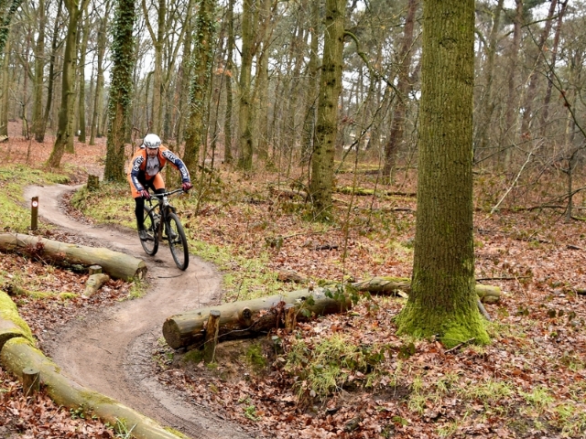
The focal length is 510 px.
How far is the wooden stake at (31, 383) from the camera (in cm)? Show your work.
Endpoints: (30, 368), (30, 395)
Physical size ~ 28.5 cm
Apparent size = 395 - 368 = 27 px
Depth = focal length * physical size / apparent size = 510 * 28.5 / 27 = 538.3 cm
